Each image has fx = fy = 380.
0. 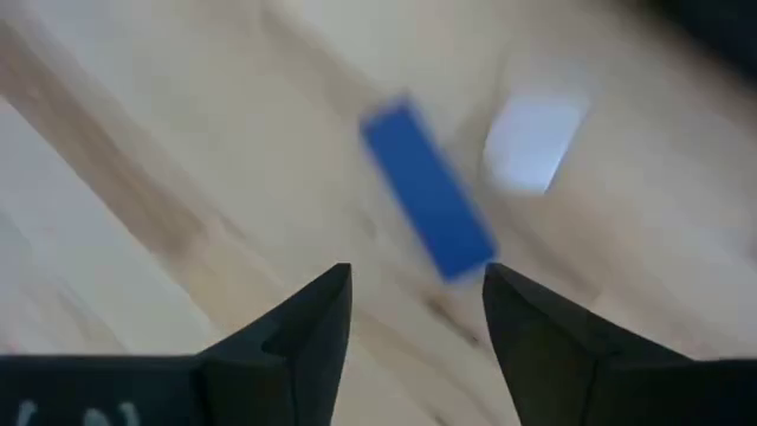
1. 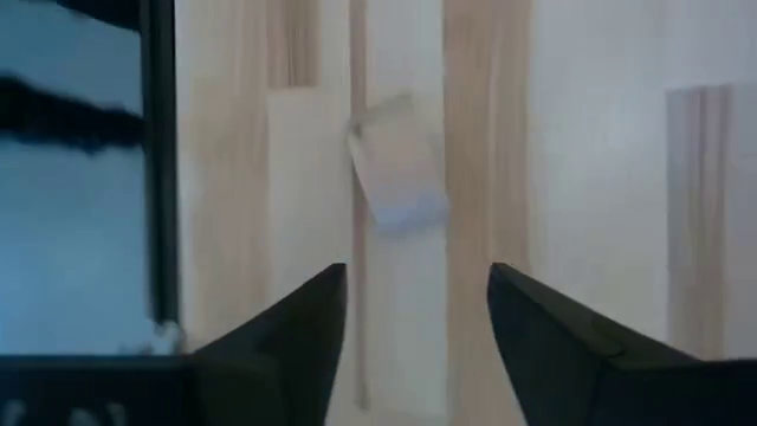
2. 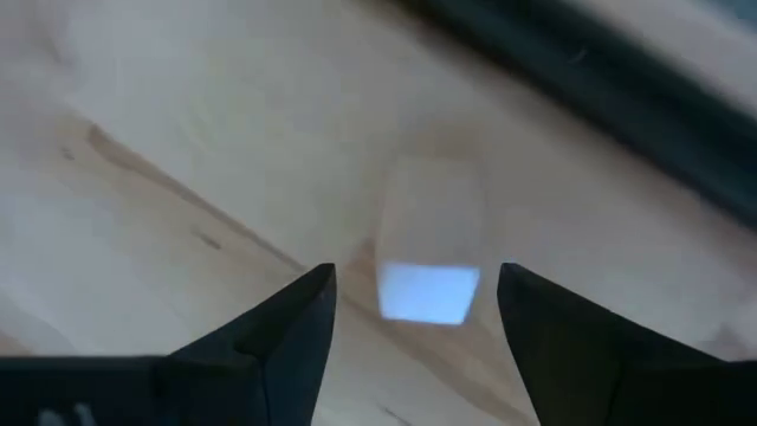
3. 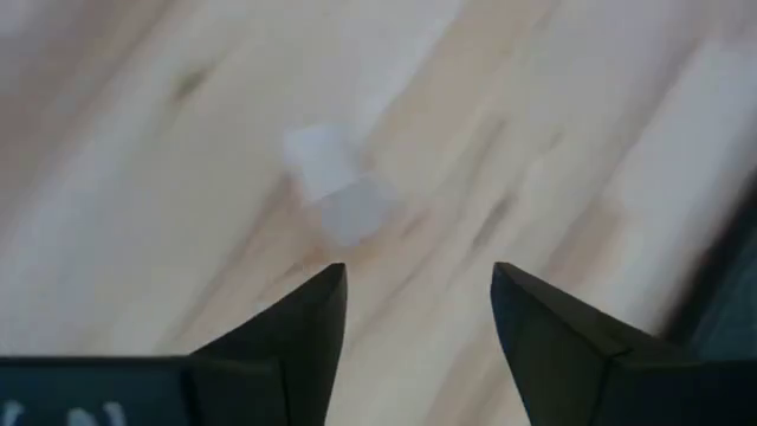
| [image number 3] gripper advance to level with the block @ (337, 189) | 7.9 centimeters. |
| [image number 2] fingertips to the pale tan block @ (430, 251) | 2.4 centimeters. |
